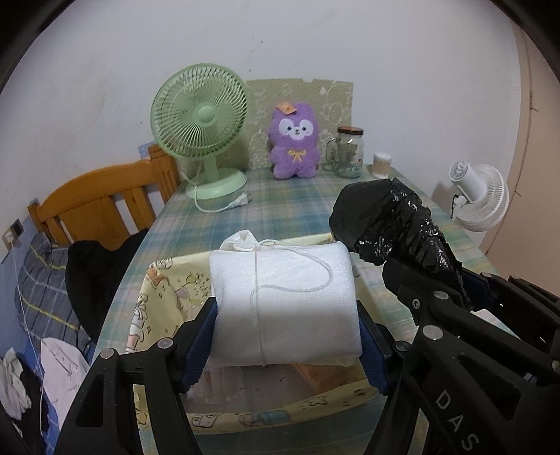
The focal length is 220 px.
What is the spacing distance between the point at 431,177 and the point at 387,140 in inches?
11.39

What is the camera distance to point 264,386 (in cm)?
18.1

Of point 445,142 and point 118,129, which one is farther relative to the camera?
point 445,142

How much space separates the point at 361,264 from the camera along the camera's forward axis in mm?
318

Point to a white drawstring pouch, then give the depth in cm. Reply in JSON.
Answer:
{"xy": [283, 301], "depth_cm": 9.8}

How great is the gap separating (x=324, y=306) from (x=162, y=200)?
0.737 metres

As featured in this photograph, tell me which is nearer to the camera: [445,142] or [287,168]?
[287,168]

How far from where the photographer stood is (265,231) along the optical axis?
391 mm

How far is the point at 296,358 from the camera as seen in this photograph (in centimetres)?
8.4

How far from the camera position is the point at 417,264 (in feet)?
0.310

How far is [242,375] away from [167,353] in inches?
6.19

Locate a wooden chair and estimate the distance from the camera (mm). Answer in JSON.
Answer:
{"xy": [102, 206], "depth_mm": 601}

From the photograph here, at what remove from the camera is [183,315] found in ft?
0.725

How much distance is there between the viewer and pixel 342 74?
0.471 metres

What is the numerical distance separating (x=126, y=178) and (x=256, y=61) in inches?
21.58

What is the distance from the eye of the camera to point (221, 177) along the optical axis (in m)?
0.549

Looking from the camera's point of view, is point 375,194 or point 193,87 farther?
point 193,87

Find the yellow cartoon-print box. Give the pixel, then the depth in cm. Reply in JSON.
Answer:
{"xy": [161, 301], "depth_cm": 18.6}

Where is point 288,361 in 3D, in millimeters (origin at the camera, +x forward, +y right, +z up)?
(84, 3, -51)

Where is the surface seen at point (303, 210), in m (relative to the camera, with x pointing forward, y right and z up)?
(0.441, 0.043, 0.071)
